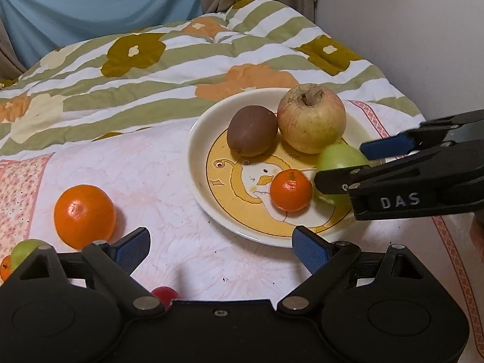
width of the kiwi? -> about 4.8 centimeters
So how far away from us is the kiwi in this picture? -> about 24.8 centimeters
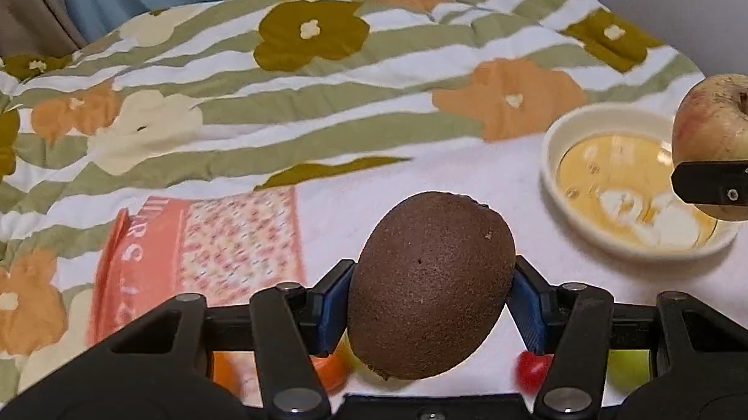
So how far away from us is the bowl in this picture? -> about 40.2 centimeters
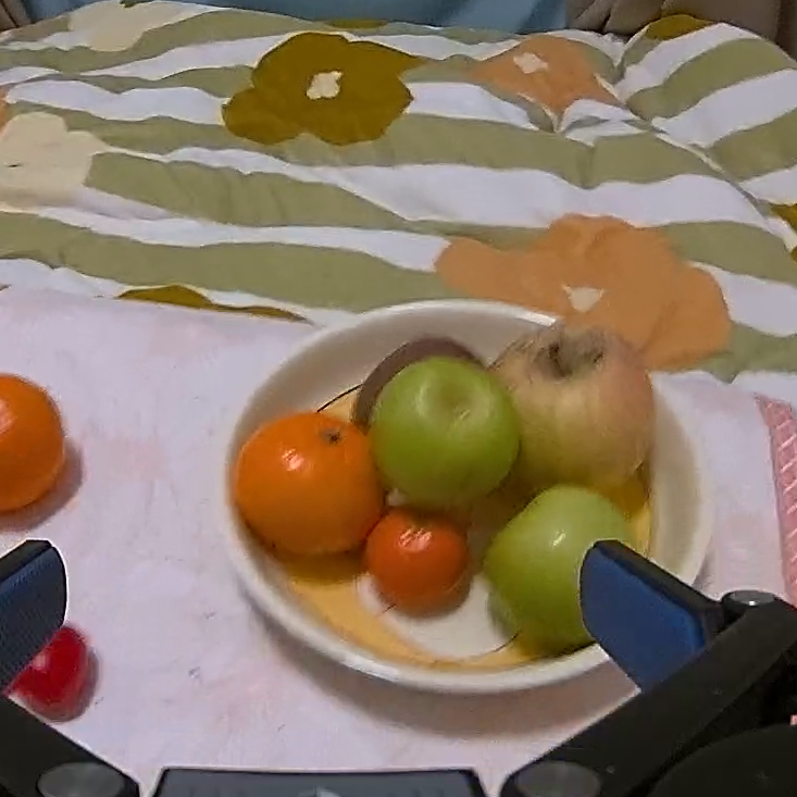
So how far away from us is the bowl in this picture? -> about 37.8 centimeters
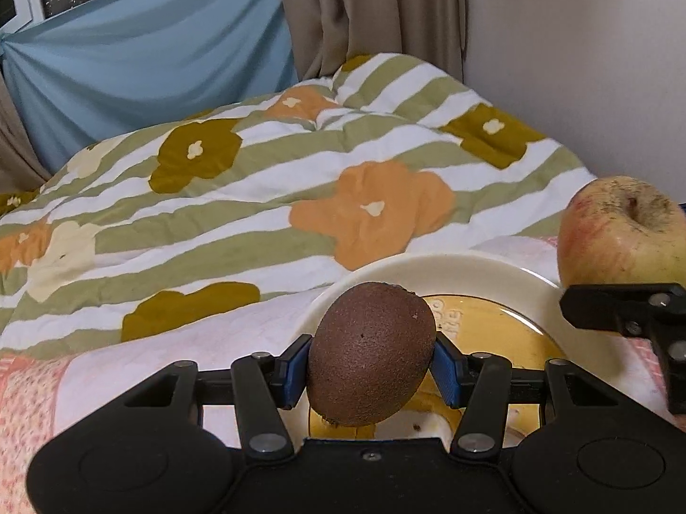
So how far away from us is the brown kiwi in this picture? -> about 12.3 centimeters
